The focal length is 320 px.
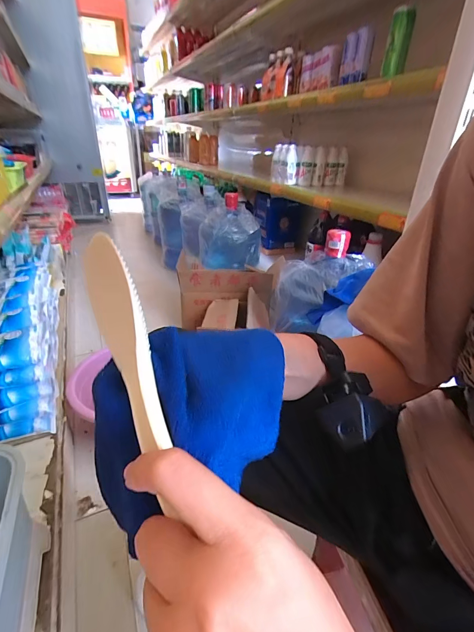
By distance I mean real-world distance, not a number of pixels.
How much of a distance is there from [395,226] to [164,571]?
89.9cm

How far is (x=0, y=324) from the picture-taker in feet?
2.280

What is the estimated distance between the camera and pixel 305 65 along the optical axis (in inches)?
44.36

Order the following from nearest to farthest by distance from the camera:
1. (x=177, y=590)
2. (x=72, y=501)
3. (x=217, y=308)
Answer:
(x=177, y=590) < (x=72, y=501) < (x=217, y=308)

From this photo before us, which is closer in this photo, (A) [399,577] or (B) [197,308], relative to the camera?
(A) [399,577]

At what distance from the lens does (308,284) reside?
2.628ft

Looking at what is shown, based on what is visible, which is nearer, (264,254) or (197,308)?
(197,308)

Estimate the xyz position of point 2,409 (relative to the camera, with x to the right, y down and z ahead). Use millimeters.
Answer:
(-442, 176, 596)

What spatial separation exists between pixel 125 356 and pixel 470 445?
0.315 m

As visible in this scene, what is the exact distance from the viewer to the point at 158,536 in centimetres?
12.1

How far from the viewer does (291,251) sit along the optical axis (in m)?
1.809

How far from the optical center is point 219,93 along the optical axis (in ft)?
6.422

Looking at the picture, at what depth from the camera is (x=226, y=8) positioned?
1.735 metres

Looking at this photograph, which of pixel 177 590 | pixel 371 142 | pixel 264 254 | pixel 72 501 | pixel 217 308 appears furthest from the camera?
pixel 264 254

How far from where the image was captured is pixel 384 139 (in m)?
1.335

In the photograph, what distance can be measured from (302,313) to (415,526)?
529 millimetres

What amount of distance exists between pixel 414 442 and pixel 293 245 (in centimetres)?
156.7

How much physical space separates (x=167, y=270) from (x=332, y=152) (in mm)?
1104

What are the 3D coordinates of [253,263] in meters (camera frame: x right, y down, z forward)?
(0.075, -0.236, 1.430)

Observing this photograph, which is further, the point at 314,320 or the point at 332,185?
the point at 332,185

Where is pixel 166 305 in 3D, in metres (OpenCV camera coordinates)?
(-0.338, -0.049, 1.523)

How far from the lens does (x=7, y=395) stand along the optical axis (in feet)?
1.967

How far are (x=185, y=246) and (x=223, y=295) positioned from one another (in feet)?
1.998
